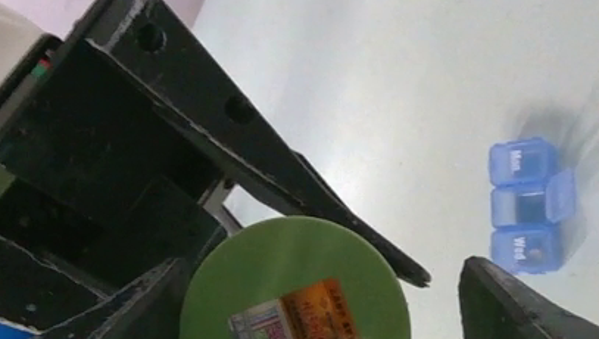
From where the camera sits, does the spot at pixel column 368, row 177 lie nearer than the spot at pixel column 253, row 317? no
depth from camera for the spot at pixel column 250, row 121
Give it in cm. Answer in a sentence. I'd estimate 19 cm.
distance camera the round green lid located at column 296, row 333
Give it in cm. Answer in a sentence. The depth is 13 cm.
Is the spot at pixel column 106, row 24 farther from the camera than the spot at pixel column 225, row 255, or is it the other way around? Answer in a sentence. I think the spot at pixel column 106, row 24.
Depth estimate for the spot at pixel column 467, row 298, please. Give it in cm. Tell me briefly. Close to 14 cm.
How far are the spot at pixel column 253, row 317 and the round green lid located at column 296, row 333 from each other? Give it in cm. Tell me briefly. About 1 cm apart.
